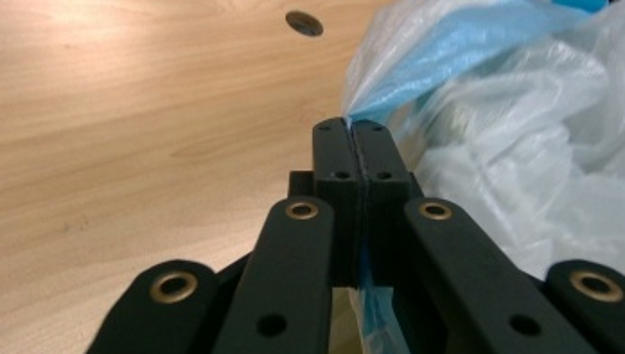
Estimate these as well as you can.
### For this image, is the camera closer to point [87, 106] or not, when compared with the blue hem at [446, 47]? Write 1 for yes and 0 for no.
0

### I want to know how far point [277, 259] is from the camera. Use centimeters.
The camera is 6.4 cm from point [277, 259].

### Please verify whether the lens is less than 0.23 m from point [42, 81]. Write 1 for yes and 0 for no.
0

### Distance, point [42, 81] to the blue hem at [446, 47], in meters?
Estimated: 0.293 m.

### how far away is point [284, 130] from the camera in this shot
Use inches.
Somewhere near 13.9 in.

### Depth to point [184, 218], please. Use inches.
It's roughly 10.7 in from the lens.

